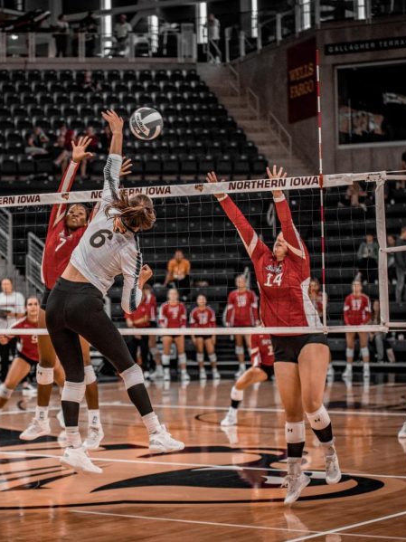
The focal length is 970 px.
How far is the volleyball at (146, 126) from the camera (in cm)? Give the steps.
Endpoints: (128, 123), (163, 123)
Real size ≈ 27.9 cm
Apparent size = 163 - 128 = 35 px
Distance from the camera = focal length · real size / apparent size = 970 · 27.9 / 35 = 773.2 cm
